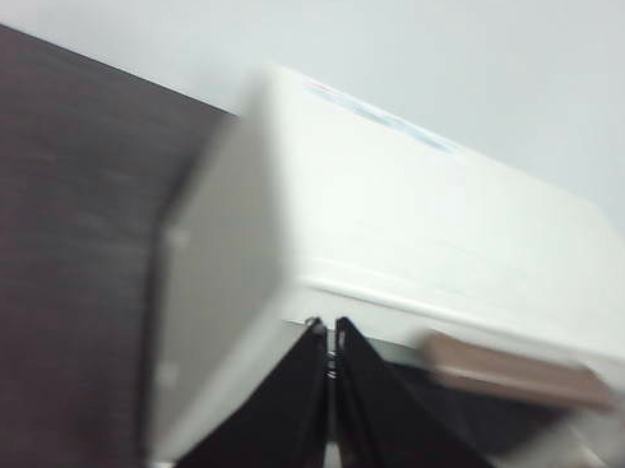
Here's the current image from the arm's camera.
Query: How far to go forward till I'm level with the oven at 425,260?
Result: 0.173 meters.
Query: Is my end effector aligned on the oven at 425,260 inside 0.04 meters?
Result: Nope.
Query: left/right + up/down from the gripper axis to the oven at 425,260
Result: Right by 0.049 meters, then down by 0.069 meters.
